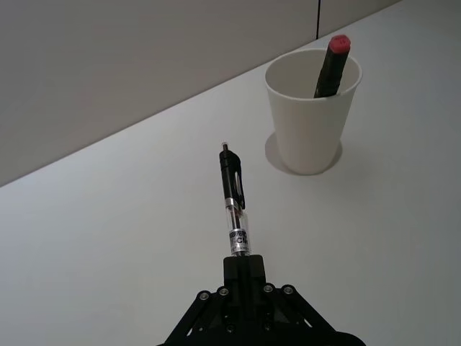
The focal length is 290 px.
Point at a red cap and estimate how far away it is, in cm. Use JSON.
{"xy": [340, 43], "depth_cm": 19.4}
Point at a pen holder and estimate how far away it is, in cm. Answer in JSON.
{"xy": [310, 122], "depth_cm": 25.3}
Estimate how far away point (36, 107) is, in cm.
35.5
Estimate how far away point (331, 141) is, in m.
0.28
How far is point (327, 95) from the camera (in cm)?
23.1
